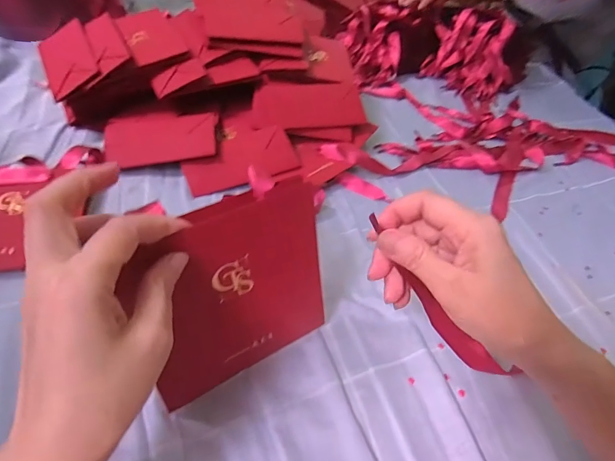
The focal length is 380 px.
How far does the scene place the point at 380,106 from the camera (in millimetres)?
693

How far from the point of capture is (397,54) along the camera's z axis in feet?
2.501

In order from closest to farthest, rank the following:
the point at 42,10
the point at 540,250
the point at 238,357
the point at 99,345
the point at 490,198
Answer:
the point at 99,345 < the point at 238,357 < the point at 540,250 < the point at 490,198 < the point at 42,10

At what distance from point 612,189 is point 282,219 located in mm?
513

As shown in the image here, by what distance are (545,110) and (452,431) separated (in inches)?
29.26

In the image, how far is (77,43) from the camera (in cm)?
53.8

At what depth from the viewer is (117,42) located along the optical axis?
0.530m

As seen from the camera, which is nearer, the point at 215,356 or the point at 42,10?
the point at 215,356

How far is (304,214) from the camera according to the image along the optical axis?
0.892 feet

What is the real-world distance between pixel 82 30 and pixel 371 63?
48.8cm

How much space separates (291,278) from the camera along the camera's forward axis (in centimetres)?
28.7

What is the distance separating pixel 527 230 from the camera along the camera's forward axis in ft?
1.503

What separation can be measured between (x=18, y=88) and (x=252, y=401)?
64.4cm

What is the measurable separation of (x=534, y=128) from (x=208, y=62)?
521mm

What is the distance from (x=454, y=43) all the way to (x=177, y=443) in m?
0.834

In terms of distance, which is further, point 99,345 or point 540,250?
point 540,250

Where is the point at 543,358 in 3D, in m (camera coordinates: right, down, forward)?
(0.128, 0.069, 0.198)

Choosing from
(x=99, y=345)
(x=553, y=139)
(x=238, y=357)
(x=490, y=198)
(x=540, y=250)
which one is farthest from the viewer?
(x=553, y=139)

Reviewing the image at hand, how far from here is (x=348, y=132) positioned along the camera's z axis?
54.3 centimetres

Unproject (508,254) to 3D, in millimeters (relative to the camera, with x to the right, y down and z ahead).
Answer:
(114, 14, 213)

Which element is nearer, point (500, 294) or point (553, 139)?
point (500, 294)

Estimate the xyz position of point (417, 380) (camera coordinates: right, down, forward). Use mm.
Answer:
(91, 124, 305)

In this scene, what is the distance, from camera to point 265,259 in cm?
26.5
